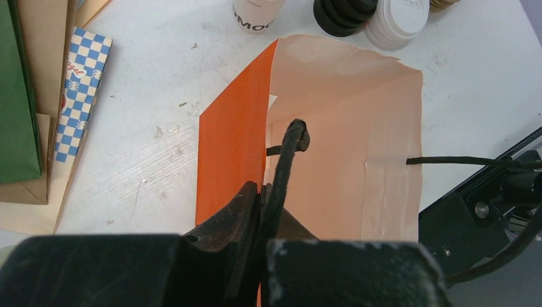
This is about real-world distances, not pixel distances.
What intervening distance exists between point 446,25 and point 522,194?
0.338m

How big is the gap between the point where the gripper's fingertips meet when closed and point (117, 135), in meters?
0.322

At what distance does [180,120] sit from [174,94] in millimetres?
40

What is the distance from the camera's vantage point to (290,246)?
0.033m

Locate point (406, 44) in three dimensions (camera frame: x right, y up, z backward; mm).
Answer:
(251, 207, -504)

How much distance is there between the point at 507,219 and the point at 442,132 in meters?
0.211

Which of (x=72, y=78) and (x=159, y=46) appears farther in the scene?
(x=159, y=46)

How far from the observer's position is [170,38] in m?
0.414

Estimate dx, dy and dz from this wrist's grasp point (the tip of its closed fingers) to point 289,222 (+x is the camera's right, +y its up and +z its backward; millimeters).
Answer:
(11, -5, 59)

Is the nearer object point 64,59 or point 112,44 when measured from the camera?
point 64,59

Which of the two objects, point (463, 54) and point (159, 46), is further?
point (463, 54)

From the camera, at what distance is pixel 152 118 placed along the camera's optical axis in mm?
401

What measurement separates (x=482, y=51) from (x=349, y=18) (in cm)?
31.9

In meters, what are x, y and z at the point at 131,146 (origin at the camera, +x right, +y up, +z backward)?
(-0.196, 0.015, -0.392)

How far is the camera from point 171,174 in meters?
0.402

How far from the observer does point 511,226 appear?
1.712 ft

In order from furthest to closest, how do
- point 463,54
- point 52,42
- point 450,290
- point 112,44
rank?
1. point 463,54
2. point 450,290
3. point 112,44
4. point 52,42

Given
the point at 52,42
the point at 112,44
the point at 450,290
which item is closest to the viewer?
the point at 52,42

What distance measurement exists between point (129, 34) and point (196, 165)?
0.707 feet

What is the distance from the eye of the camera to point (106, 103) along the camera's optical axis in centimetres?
38.9

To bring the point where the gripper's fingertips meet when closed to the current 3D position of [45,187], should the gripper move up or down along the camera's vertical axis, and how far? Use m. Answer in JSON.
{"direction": "down", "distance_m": 0.022}

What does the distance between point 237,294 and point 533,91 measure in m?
0.760

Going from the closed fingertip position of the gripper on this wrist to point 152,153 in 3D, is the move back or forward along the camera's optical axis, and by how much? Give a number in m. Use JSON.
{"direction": "forward", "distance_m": 0.248}

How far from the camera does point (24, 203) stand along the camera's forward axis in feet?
1.138

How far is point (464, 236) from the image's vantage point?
499 millimetres

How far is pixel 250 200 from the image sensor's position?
0.113 m

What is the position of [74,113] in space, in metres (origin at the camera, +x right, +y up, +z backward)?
(-0.256, 0.057, -0.359)
